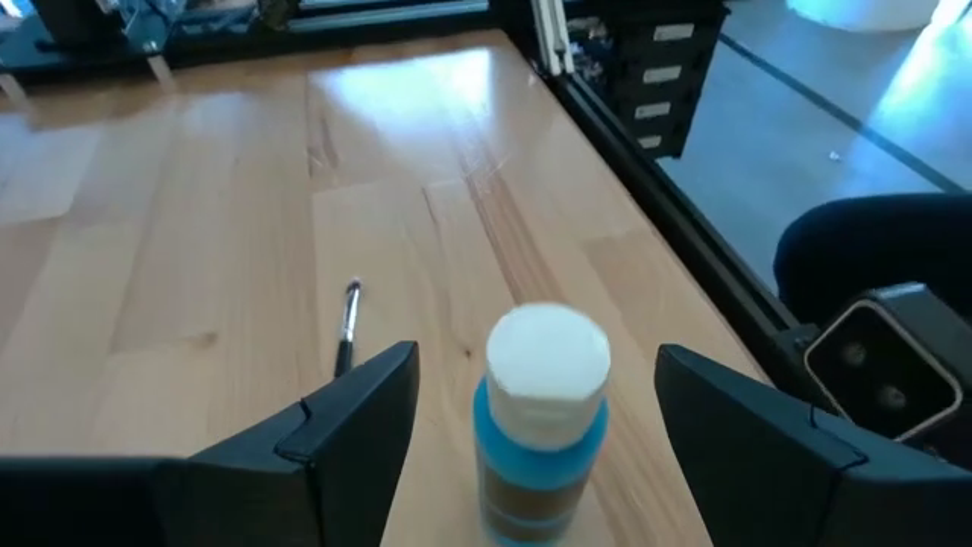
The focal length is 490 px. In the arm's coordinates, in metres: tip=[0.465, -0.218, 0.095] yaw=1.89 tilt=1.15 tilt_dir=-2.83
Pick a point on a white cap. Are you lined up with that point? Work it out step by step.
White cap: at (549, 353)
Spot straight below the gripper: (536, 364)
Offset right in the picture ≈ 0.002 m
Offset up in the picture ≈ -0.002 m
Picture right, in the arm's axes = (cos(yaw), sin(yaw)) = (cos(1.89), sin(1.89)) = (-0.314, 0.949)
Picture up, in the arm's axes = (-sin(yaw), cos(yaw)) = (-0.949, -0.314)
Move = offset right · picture right + offset up · picture up = 0.002 · (-0.314, 0.949) + (-0.002) · (-0.949, -0.314) = (0.001, 0.003) m
Goal = tip + move = (0.465, -0.218) + (0.001, 0.003) = (0.466, -0.215) m
Length of the move = √(0.001² + 0.003²) = 0.003 m
Lined up (within 0.02 m)? 0.003 < 0.02, so yes
